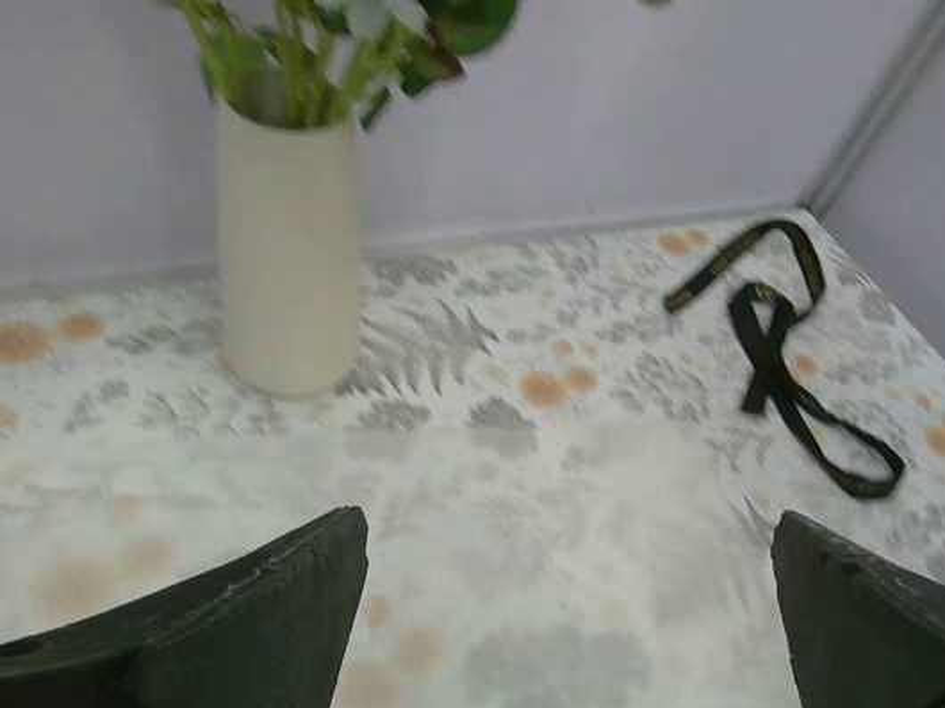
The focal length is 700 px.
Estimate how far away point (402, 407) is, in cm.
55.2
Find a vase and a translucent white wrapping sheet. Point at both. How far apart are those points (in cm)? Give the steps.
Vase: at (291, 280), depth ~ 44.0 cm
Translucent white wrapping sheet: at (567, 678), depth ~ 46.1 cm
Gap in the image plane ~ 31.4 cm
Depth gap = 46.1 - 44.0 = 2.1 cm
Total distance = sqrt(gap in the image plane**2 + depth gap**2) = sqrt(31.4**2 + 2.1**2) = 31.5 cm
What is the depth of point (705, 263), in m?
0.784
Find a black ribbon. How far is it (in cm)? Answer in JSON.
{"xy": [762, 343], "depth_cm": 71.5}
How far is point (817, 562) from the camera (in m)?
0.120
